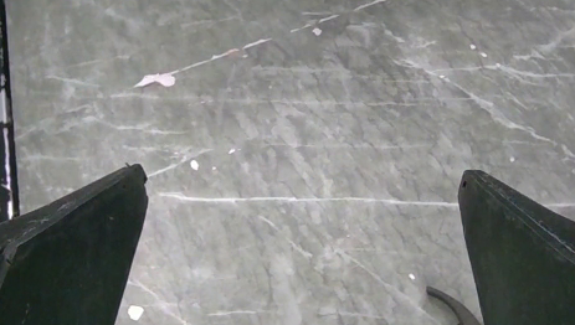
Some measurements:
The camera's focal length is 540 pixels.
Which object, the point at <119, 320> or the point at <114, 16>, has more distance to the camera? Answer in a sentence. In terms of distance to the camera, between the point at <119, 320> and the point at <114, 16> the larger belongs to the point at <114, 16>.
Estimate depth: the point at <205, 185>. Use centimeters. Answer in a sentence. Relative to the camera, the point at <205, 185> sits at a depth of 39.4 centimetres.
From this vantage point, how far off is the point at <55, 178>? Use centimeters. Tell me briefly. The point at <55, 178> sits 41.8 centimetres from the camera.
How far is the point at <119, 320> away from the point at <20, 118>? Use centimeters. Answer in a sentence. The distance of the point at <119, 320> from the point at <20, 118> is about 18.9 centimetres.
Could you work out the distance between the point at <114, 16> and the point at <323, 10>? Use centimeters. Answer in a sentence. The vector from the point at <114, 16> to the point at <323, 10> has a length of 18.2 centimetres.
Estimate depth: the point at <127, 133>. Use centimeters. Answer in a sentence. Measured from the camera, the point at <127, 133> is 42.1 centimetres away.
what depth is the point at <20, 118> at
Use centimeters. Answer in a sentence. The point at <20, 118> appears at a camera distance of 44.4 centimetres.
